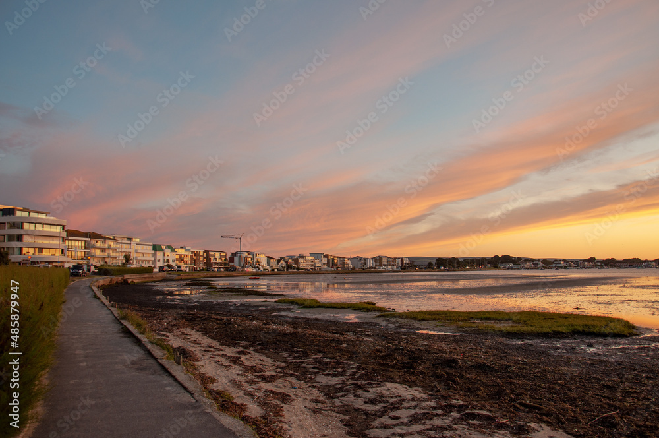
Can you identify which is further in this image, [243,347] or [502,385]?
[243,347]

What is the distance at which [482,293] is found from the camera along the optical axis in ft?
181

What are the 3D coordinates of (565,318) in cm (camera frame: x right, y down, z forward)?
(1560, 659, 2548)

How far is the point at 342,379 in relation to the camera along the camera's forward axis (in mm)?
11844

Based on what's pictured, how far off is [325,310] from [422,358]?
20.1m

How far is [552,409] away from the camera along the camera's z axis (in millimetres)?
9484

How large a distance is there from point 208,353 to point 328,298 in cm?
3425

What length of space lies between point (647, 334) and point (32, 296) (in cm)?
2711

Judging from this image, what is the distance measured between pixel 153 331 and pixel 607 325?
25.0 m

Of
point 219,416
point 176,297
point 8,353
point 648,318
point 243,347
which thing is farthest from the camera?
point 176,297

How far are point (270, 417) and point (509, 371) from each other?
28.1ft

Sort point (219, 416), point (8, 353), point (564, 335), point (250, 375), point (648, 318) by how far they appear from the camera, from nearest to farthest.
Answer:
point (8, 353)
point (219, 416)
point (250, 375)
point (564, 335)
point (648, 318)

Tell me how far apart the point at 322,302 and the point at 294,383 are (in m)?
31.5

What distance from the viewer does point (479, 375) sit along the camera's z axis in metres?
12.3

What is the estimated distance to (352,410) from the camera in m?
9.26

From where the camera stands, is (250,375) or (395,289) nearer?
(250,375)

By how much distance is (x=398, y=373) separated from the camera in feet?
41.3

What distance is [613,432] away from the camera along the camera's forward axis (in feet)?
27.4

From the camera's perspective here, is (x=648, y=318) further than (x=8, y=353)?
Yes

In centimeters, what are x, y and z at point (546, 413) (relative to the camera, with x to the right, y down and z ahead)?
(520, 466, 924)

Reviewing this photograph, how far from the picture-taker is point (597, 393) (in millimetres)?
10812

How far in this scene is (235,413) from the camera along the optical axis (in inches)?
318

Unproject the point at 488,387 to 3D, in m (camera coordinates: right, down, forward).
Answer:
(4.58, 4.85, 11.11)
